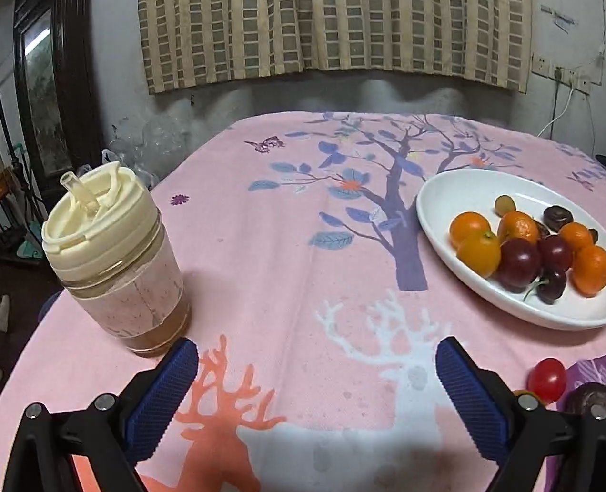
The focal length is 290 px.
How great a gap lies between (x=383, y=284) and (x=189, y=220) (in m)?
0.22

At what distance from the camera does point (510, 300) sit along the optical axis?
6.15 inches

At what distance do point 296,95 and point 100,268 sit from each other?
1036 mm

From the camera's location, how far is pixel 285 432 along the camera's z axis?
142 millimetres

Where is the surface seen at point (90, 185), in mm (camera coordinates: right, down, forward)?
(-139, -41, 152)

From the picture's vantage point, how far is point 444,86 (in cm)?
86.2

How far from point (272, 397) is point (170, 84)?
1.20m

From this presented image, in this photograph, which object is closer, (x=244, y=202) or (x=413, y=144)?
(x=244, y=202)

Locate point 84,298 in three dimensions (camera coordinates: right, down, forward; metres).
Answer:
(-0.129, 0.029, 0.136)

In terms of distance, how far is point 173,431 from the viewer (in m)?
0.14

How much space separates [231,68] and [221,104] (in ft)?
0.75

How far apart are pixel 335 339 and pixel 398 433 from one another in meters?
0.08

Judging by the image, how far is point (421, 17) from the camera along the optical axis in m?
0.67

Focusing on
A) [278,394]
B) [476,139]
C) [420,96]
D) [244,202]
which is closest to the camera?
[278,394]

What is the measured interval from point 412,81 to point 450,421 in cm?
106.5

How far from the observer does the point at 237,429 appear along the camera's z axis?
0.14 m

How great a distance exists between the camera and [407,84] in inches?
35.04

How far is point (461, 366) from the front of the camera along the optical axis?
83 mm

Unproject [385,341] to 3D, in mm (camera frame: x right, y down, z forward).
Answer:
(55, 64, 185)

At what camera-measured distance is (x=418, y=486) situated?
0.11 m

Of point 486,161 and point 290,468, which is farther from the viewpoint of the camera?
point 486,161

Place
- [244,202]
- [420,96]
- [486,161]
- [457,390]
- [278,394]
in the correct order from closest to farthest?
[457,390] → [278,394] → [244,202] → [486,161] → [420,96]

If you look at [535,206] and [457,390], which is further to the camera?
[535,206]
